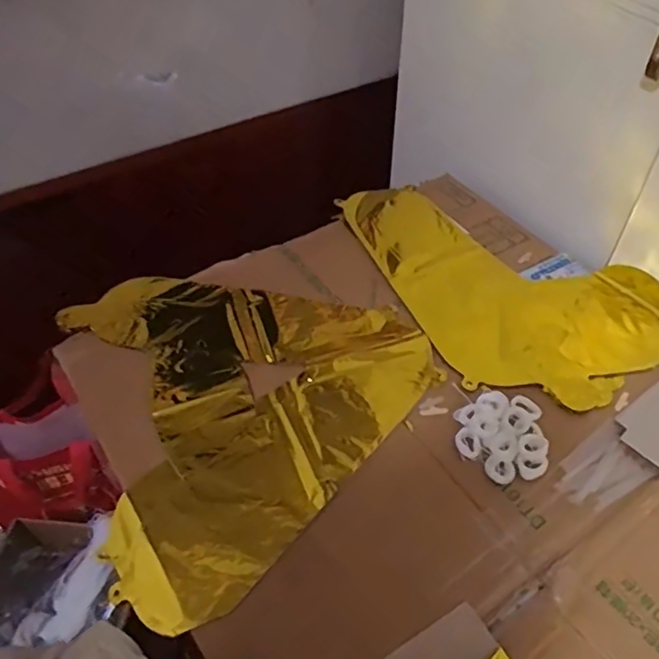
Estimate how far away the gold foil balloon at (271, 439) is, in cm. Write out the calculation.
Edge pixels: (63, 331), (420, 331)
Actual span ~ 36.3 cm
Apparent span = 420 - 63 = 357 px
Focal length ~ 590 px
Distance from the camera = focal length * actual span / apparent span = 590 * 36.3 / 357 = 60.0 cm
